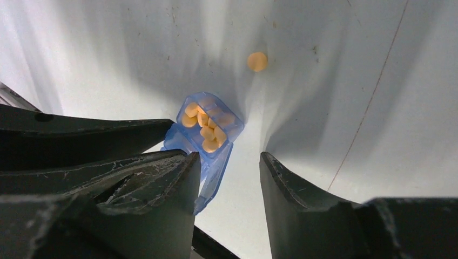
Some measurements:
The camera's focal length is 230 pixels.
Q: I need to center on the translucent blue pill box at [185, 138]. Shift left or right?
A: Left, judging by the image.
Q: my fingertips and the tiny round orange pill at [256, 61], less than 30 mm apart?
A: No.
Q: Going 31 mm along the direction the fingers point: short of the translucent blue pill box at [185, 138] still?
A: No.
